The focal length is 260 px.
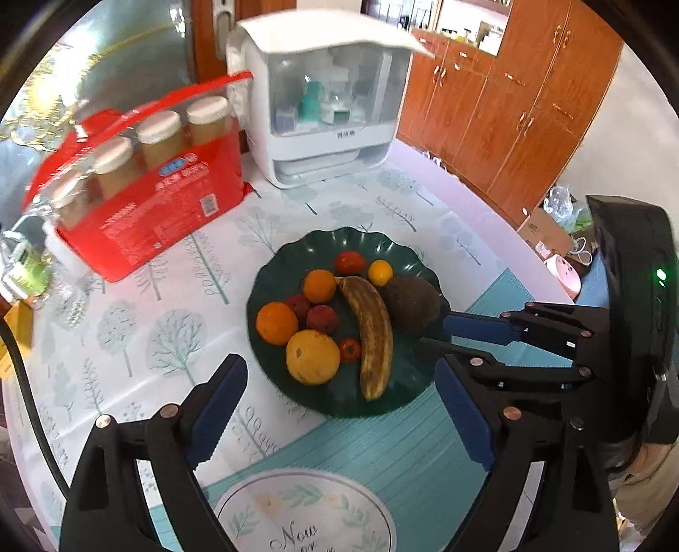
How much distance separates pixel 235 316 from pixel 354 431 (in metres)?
0.194

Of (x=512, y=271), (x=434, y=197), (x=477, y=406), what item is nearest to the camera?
(x=477, y=406)

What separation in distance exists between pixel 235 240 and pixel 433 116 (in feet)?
6.281

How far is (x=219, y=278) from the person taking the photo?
32.5 centimetres

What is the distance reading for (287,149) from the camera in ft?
1.104

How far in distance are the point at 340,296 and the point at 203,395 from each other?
0.801 ft

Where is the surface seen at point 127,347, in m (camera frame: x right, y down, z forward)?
(-0.281, 0.080, 0.258)

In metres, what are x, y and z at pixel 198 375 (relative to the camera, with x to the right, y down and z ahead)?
(-0.161, 0.102, 0.259)

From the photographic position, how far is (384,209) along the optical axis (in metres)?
0.419

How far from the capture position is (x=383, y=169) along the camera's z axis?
19.07 inches

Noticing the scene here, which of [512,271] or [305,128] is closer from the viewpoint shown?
[305,128]

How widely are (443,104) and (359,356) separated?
1951mm

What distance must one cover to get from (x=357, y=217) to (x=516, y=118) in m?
1.544

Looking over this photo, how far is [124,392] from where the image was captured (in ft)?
0.748

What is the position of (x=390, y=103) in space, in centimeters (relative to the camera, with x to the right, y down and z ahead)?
(8.9, -31.3, 35.8)

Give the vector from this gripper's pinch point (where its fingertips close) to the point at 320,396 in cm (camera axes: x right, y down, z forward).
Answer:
(-1.8, 7.5, 11.7)

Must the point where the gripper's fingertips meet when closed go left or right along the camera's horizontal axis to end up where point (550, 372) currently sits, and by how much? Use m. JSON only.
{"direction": "right", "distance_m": 0.101}

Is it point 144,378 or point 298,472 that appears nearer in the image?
point 298,472

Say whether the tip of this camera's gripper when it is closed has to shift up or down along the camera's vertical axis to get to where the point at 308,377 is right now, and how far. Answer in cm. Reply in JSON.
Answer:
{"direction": "down", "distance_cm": 5.0}

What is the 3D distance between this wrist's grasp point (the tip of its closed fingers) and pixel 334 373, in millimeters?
125

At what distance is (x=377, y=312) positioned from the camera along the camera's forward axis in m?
0.277

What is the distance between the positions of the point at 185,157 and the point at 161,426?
1.003 feet

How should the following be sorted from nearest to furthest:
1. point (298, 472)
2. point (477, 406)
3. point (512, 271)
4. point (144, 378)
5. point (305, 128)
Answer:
point (477, 406) → point (298, 472) → point (144, 378) → point (305, 128) → point (512, 271)

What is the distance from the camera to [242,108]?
0.321 metres

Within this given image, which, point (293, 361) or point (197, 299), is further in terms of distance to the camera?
point (197, 299)

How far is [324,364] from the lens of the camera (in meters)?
0.238

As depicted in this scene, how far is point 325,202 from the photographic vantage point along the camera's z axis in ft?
1.360
